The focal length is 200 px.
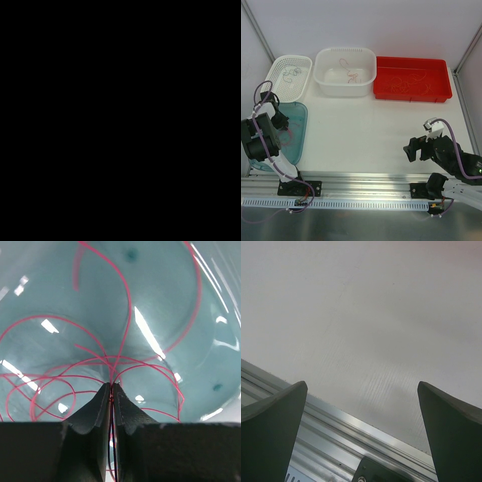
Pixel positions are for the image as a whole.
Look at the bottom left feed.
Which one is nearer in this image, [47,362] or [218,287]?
[218,287]

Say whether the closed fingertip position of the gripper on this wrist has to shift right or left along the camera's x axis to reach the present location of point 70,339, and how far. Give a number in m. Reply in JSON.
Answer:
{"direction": "left", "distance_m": 0.027}

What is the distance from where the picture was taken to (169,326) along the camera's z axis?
0.136 m

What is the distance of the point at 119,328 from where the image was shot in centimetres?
13.4

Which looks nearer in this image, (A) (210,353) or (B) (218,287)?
(B) (218,287)

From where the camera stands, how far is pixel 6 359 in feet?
0.459

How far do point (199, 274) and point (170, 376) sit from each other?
0.077 meters

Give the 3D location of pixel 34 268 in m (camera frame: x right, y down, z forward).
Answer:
(-0.049, -0.052, 0.109)

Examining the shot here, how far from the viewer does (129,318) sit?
13.1 cm

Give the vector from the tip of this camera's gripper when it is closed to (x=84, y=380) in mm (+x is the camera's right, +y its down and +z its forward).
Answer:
(-21, -4, 7)

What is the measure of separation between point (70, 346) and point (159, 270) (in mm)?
75

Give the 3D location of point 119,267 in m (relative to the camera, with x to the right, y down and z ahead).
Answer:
(-0.001, -0.054, 0.114)

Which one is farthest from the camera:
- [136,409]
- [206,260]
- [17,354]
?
[17,354]

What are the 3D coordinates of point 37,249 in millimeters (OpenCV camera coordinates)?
(-45, -60, 104)

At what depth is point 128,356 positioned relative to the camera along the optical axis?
14.7 centimetres

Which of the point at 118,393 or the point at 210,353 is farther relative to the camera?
the point at 210,353

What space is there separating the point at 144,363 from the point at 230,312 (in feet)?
0.218

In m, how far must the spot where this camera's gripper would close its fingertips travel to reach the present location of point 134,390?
0.026

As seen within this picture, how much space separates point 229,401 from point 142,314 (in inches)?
4.68

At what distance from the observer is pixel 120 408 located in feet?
0.309

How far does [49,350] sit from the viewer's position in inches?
5.47

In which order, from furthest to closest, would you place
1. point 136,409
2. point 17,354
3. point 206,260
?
1. point 17,354
2. point 206,260
3. point 136,409

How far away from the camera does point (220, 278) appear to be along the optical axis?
119mm

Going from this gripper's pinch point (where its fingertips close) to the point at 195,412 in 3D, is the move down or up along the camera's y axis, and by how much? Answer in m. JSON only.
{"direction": "down", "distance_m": 0.028}

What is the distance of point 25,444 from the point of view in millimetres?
31

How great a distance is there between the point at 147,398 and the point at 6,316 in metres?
0.125
